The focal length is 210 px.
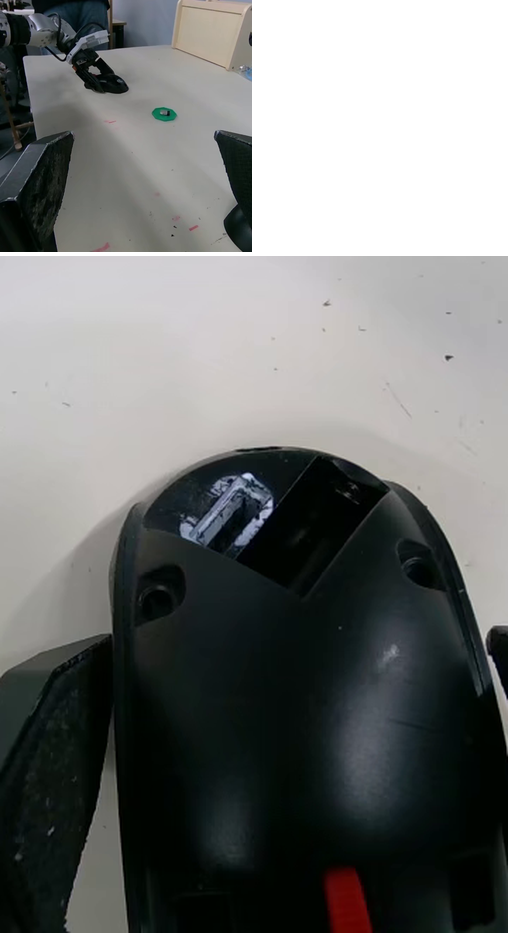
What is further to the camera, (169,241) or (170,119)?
(170,119)

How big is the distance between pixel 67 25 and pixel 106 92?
17.6 cm

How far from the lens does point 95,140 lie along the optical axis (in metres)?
0.332

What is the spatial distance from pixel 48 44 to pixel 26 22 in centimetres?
6.5

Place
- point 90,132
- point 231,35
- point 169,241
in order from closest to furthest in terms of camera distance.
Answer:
point 169,241
point 90,132
point 231,35

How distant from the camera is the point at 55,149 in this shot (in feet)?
0.255

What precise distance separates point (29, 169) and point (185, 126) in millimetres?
332

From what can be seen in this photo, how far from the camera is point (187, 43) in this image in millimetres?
782

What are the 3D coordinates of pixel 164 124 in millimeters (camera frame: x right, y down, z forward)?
(69, -2, 371)

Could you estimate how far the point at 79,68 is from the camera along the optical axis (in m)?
0.455

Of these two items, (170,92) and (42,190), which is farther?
(170,92)

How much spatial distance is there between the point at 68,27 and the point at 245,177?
0.486 meters

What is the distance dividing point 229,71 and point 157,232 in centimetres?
58.0

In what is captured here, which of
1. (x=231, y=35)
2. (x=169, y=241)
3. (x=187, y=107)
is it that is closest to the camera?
(x=169, y=241)

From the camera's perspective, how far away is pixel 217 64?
67.7 centimetres

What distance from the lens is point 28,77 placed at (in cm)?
54.6

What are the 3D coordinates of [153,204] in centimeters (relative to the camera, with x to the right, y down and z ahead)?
(3.2, 9.0, 23.8)

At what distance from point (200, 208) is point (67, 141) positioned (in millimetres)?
198

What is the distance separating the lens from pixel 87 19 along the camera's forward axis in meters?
0.877

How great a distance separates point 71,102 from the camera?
0.436m

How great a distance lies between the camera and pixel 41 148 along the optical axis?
0.230ft

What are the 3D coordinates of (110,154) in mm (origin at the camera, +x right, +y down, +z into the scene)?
(-23, 42, 304)

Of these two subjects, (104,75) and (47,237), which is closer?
(47,237)
